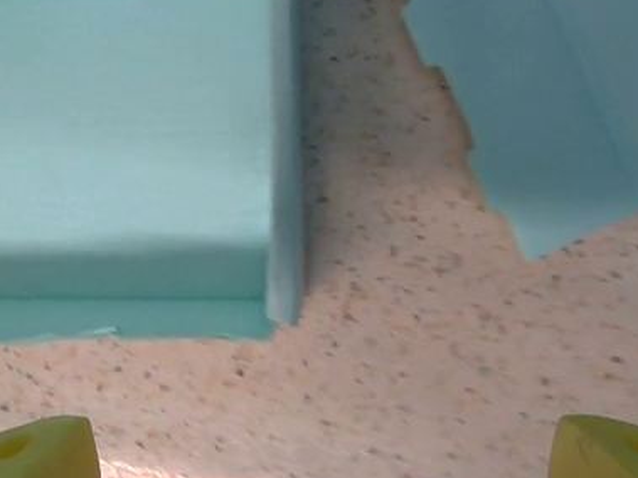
- The surface at (58,371) is how far from the surface at (409,138)? Answer in cm.
- Best guess: 13.4cm.
- dist the surface at (223,78) to the surface at (103,148)? Answer in cm.
- Straight line: 4.4cm.
- Please report the distance between the lens and the surface at (118,174). Answer in cm.
- Roughly 20.5cm from the viewpoint.
- Estimate the distance between the camera and the surface at (487,68). Answer in cm.
- Approximately 18.7cm.
